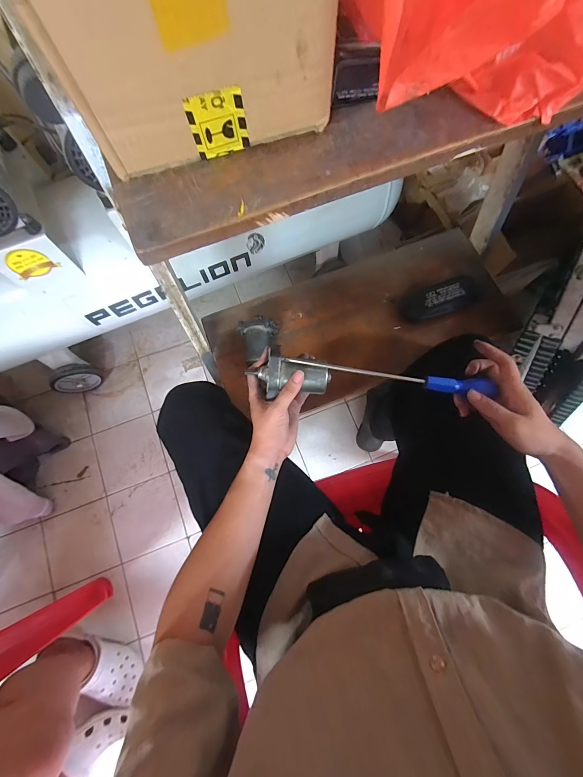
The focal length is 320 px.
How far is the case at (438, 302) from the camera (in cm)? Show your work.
Edges: (398, 312), (478, 288)
Physical size parallel to the image plane ≈ 17.2 cm
Size in the image = √((478 − 398)² + (312 − 288)²) = 84 px
Distance from the camera = focal length × physical size / size in the image = 320 × 17.2 / 84 = 65.5 cm
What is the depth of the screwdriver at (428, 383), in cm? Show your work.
Edges: (287, 363), (496, 384)
Physical size parallel to the image plane ≈ 29.1 cm
Size in the image = √((496 − 287)² + (384 − 363)²) = 210 px
Distance from the camera = focal length × physical size / size in the image = 320 × 29.1 / 210 = 44.3 cm
